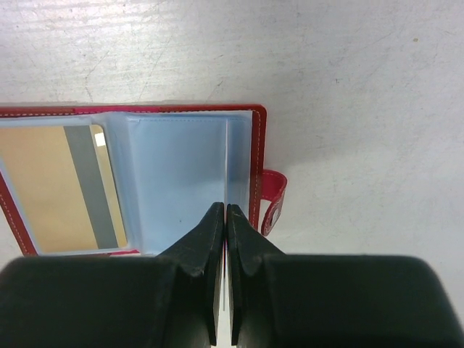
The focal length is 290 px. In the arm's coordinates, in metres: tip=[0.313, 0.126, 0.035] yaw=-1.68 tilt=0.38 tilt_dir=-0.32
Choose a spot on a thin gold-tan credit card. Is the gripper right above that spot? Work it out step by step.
Thin gold-tan credit card: pixel (59, 174)
Going straight down, the gripper lands at: (221, 183)
Offset right in the picture ≈ -0.091 m
Offset up in the picture ≈ 0.011 m
Picture right, in the arm's axes = (cos(yaw), sin(yaw)) = (cos(-1.68), sin(-1.68)) = (-0.109, -0.994)
Picture up, in the arm's axes = (-sin(yaw), cos(yaw)) = (0.994, -0.109)
Move = offset right × picture right + offset up × picture up = -0.091 × (-0.109, -0.994) + 0.011 × (0.994, -0.109) = (0.021, 0.089) m
Goal = tip + move = (0.313, 0.126) + (0.021, 0.089) = (0.334, 0.215) m
Distance to move = √(0.021² + 0.089²) = 0.091 m
Lined up (within 0.02 m)? 0.091 ≥ 0.02, so no
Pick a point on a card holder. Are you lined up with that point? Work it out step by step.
Card holder: pixel (100, 179)
Going straight down, the gripper lands at: (221, 183)
Offset right in the picture ≈ -0.069 m
Offset up in the picture ≈ 0.007 m
Picture right, in the arm's axes = (cos(yaw), sin(yaw)) = (cos(-1.68), sin(-1.68)) = (-0.109, -0.994)
Picture up, in the arm's axes = (-sin(yaw), cos(yaw)) = (0.994, -0.109)
Move = offset right × picture right + offset up × picture up = -0.069 × (-0.109, -0.994) + 0.007 × (0.994, -0.109) = (0.014, 0.068) m
Goal = tip + move = (0.313, 0.126) + (0.014, 0.068) = (0.327, 0.194) m
Distance to move = √(0.014² + 0.068²) = 0.069 m
Lined up (within 0.02 m)? 0.069 ≥ 0.02, so no
